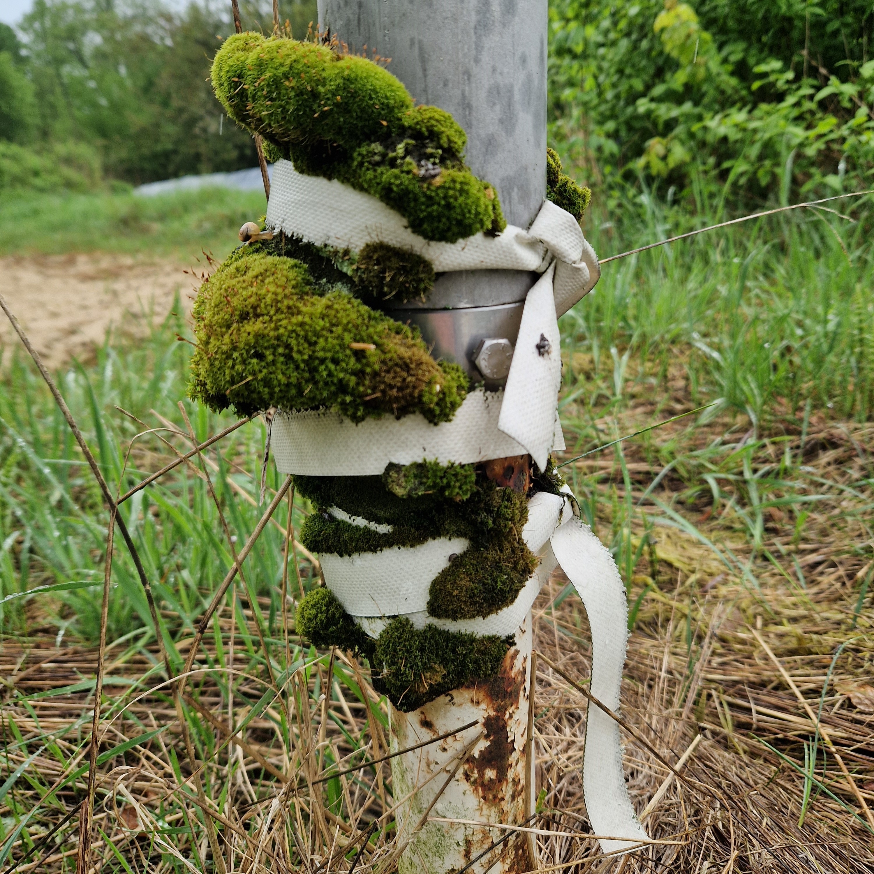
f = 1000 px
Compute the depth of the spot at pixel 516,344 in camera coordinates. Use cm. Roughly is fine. Looks like 33 cm.
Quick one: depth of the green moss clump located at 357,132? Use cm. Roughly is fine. Close to 31 cm.
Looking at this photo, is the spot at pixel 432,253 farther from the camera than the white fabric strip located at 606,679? No.
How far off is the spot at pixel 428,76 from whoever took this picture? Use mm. It's about 316 mm away.
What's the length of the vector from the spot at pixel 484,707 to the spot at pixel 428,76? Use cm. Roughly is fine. roughly 22 cm
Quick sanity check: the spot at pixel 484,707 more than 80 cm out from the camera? No.
